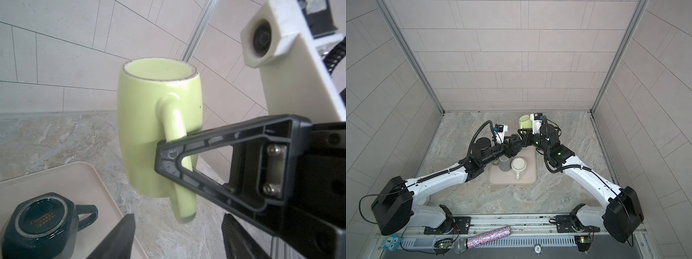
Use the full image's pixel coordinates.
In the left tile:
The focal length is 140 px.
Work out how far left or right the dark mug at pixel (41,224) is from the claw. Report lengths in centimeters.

16.1 cm left.

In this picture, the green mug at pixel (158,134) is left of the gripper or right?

Left.

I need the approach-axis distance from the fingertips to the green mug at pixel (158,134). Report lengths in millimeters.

23 mm.

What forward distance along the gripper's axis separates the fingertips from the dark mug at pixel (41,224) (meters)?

0.044 m.

